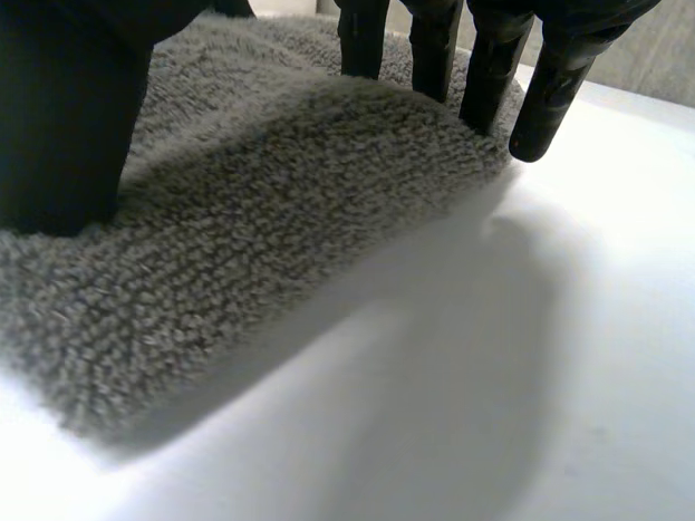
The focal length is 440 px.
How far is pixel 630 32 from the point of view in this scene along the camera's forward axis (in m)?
0.508

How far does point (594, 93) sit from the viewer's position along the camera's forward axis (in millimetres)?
502

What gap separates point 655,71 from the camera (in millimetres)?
503

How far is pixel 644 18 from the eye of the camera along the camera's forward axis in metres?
0.495

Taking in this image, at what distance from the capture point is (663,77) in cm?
50.0

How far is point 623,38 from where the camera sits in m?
0.516
